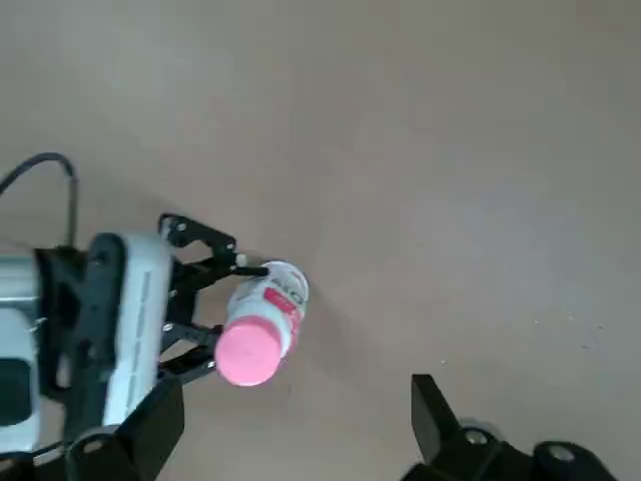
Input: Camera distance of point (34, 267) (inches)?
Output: The depth is 8.6 in.
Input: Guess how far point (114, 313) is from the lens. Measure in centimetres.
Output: Somewhere near 21.0 cm.
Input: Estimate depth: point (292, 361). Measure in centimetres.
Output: Roughly 43.6 cm from the viewpoint.
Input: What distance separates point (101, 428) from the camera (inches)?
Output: It's 8.2 in away.
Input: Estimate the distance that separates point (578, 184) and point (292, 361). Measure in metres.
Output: Best guess: 0.372 m.
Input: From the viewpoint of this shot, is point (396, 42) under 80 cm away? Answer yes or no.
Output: Yes.
